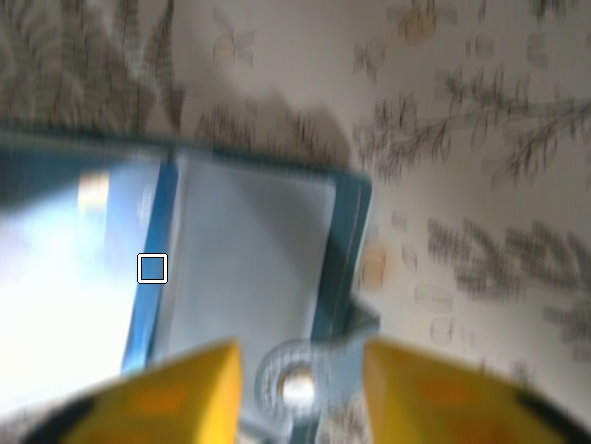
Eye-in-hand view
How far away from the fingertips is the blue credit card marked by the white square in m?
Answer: Approx. 0.067 metres.
